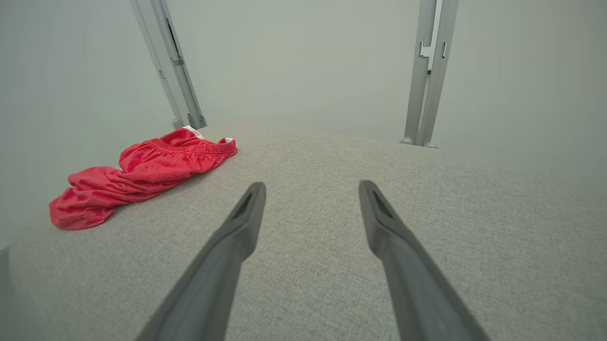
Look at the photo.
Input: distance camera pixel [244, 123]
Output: about 0.624 m
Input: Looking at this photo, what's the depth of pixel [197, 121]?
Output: about 1.223 m
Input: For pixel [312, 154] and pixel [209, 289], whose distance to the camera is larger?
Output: pixel [312, 154]
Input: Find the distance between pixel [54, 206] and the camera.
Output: about 0.329 m
